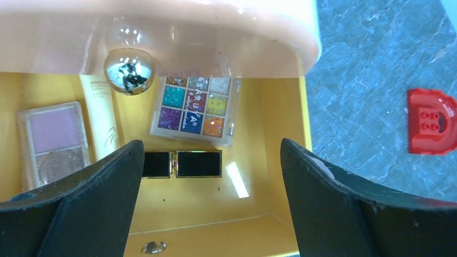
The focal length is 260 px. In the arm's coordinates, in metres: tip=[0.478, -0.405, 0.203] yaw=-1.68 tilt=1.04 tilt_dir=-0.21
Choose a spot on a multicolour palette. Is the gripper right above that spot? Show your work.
Multicolour palette: pixel (193, 111)
Going straight down, the gripper lands at: (199, 147)
Gap right in the image: about -0.003 m
Gap up in the image: about 0.031 m
Image right, in the arm's axes = (cos(yaw), sin(yaw)) = (cos(-1.68), sin(-1.68)) = (-0.109, -0.994)
Image up, in the arm's axes = (-sin(yaw), cos(yaw)) = (0.994, -0.109)
Move = gap right * image right + gap up * image up = -0.003 * (-0.109, -0.994) + 0.031 * (0.994, -0.109) = (0.031, 0.000) m
Goal = tip + move = (0.478, -0.405) + (0.031, 0.000) = (0.509, -0.405) m
Length of the move = sqrt(0.031^2 + 0.000^2) = 0.031 m
Lined up (within 0.02 m)? 0.031 >= 0.02, so no
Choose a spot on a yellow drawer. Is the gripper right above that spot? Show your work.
Yellow drawer: pixel (271, 111)
Going straight down, the gripper lands at: (199, 147)
Gap right in the image: about 0.061 m
Gap up in the image: about 0.029 m
Image right, in the arm's axes = (cos(yaw), sin(yaw)) = (cos(-1.68), sin(-1.68)) = (-0.109, -0.994)
Image up, in the arm's axes = (-sin(yaw), cos(yaw)) = (0.994, -0.109)
Move = gap right * image right + gap up * image up = 0.061 * (-0.109, -0.994) + 0.029 * (0.994, -0.109) = (0.022, -0.064) m
Goal = tip + move = (0.478, -0.405) + (0.022, -0.064) = (0.500, -0.469) m
Length of the move = sqrt(0.022^2 + (-0.064)^2) = 0.068 m
Lined up (within 0.02 m)? 0.068 >= 0.02, so no
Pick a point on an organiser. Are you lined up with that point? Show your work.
Organiser: pixel (135, 14)
Going straight down, the gripper lands at: (199, 147)
Gap right in the image: about -0.035 m
Gap up in the image: about 0.042 m
Image right, in the arm's axes = (cos(yaw), sin(yaw)) = (cos(-1.68), sin(-1.68)) = (-0.109, -0.994)
Image up, in the arm's axes = (-sin(yaw), cos(yaw)) = (0.994, -0.109)
Move = gap right * image right + gap up * image up = -0.035 * (-0.109, -0.994) + 0.042 * (0.994, -0.109) = (0.046, 0.030) m
Goal = tip + move = (0.478, -0.405) + (0.046, 0.030) = (0.524, -0.375) m
Length of the move = sqrt(0.046^2 + 0.030^2) = 0.055 m
Lined up (within 0.02 m)? 0.055 >= 0.02, so no
